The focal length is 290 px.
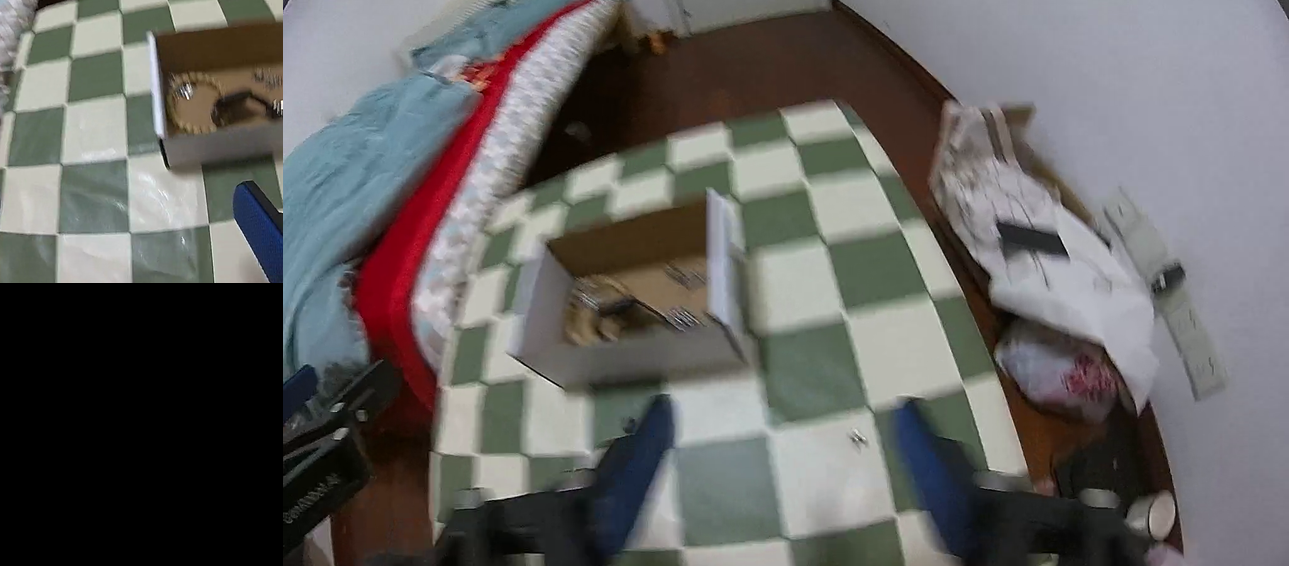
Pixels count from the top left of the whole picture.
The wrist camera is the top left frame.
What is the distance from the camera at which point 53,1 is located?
1130 millimetres

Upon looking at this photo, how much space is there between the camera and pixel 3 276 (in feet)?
0.811

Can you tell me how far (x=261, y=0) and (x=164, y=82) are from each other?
205mm

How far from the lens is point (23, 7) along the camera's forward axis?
481 mm

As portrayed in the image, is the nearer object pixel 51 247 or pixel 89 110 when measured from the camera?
pixel 51 247

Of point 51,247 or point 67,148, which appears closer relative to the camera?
point 51,247

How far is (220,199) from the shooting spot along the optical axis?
0.829ft

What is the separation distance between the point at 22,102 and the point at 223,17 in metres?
0.288

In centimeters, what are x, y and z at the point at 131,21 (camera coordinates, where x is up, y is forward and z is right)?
(16.5, 37.3, -1.3)

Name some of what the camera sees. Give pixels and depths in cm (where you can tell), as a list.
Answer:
- black band [236, 103]
- green-and-cream checkered table [113, 203]: 26.9 cm
- wooden bead bracelet [180, 105]
- open cardboard box [243, 142]: 23.1 cm

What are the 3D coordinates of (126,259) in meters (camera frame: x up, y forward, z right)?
(-0.107, 0.243, -0.012)

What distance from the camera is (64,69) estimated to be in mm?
355

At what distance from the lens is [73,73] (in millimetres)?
349

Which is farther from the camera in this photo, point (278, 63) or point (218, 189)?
point (278, 63)

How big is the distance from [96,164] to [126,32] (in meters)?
0.187

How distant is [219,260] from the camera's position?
229 mm

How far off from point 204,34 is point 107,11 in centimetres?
19.3

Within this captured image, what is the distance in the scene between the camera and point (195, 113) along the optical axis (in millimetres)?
292
